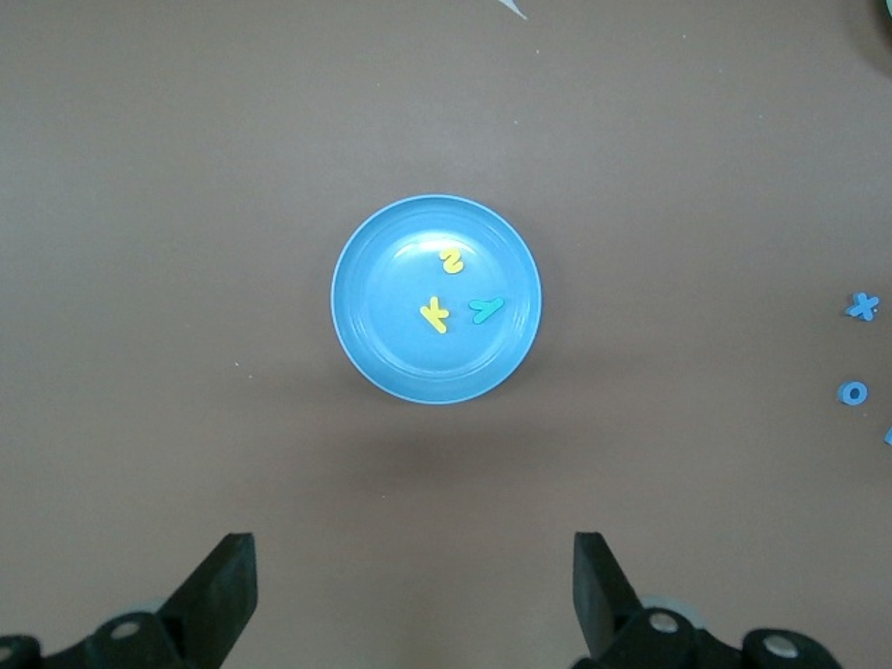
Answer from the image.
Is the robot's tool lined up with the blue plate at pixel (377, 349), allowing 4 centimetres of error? No
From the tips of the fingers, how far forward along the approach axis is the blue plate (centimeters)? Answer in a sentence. Measured along the approach axis, the fingertips are short of the blue plate by 36.4 centimetres.
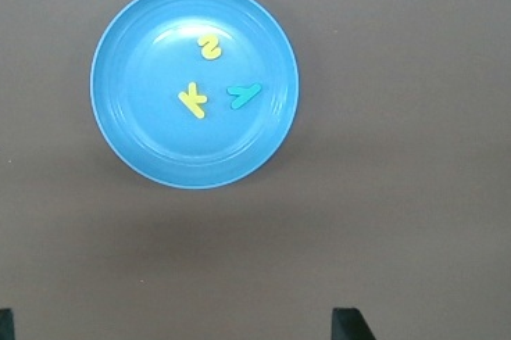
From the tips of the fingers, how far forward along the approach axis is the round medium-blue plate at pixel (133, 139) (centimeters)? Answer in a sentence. Measured along the approach axis, the fingertips are short of the round medium-blue plate by 36.4 centimetres.
